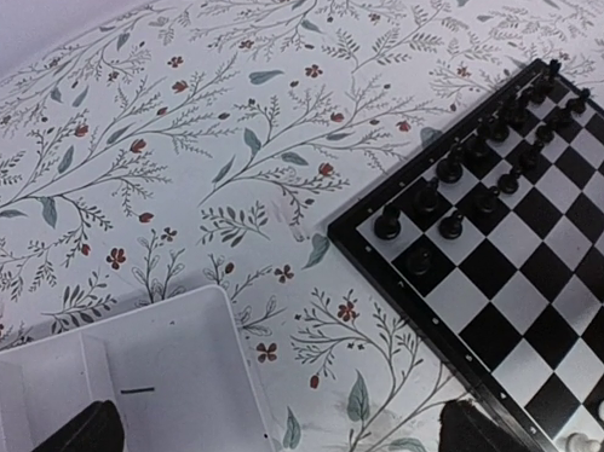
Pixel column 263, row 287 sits 27.5 cm from the camera.
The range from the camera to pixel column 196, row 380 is 24.7 cm.
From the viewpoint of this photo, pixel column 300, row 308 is 26.7 cm away.
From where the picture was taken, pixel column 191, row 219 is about 30.1 cm away.
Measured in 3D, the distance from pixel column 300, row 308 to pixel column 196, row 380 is 8.3 cm.
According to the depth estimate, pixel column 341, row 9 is 40.3 cm from the camera.
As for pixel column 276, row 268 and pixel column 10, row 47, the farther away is pixel column 10, row 47.
